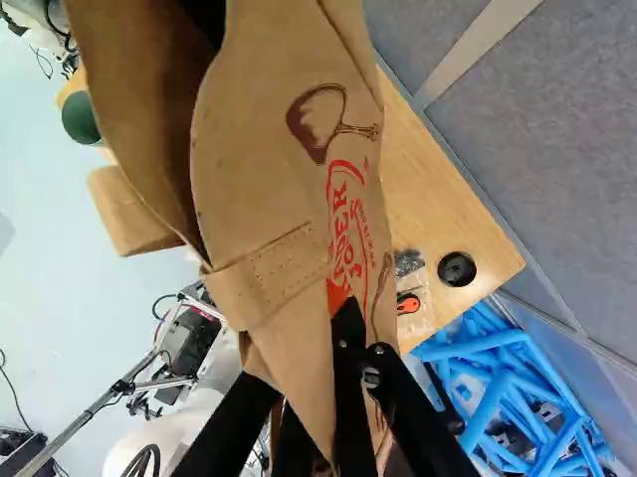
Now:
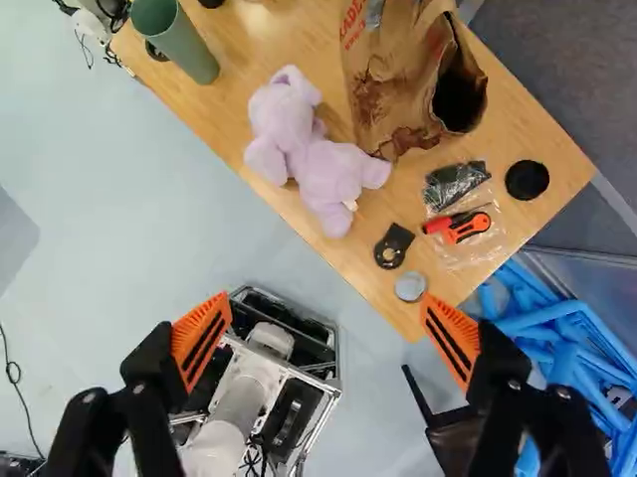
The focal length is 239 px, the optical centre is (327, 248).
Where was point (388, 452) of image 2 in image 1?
hidden
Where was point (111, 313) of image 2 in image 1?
[89, 310]
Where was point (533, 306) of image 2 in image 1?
[481, 331]
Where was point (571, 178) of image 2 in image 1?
[499, 270]
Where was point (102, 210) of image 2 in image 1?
[73, 211]
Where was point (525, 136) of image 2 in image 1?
[461, 230]
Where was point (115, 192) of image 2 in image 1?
[87, 194]
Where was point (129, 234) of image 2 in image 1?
[103, 236]
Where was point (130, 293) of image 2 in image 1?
[106, 293]
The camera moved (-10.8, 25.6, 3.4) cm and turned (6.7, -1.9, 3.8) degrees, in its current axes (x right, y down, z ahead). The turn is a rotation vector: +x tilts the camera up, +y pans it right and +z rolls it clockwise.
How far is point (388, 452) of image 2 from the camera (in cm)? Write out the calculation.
In image 1: hidden, so can't triangulate
Estimated depth ≈ 143.3 cm
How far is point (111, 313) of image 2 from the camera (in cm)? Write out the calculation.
In image 1: (89, 310)
Lens distortion: small
Without the rotation = (89, 310) rotated by (-6.7, 1.9, -3.8) degrees = (100, 354)
Shift in y = 354 - 313 = 41 px
Pixels from centre = 354 - 248 = 106 px
Depth = (focal length × move down - pixels from centre × move ahead) / shift = (239 × 25.6 - 106 × 3.4) / 41 = (6118.4 - 360.4) / 41 = 5758 / 41 = 140.4 cm
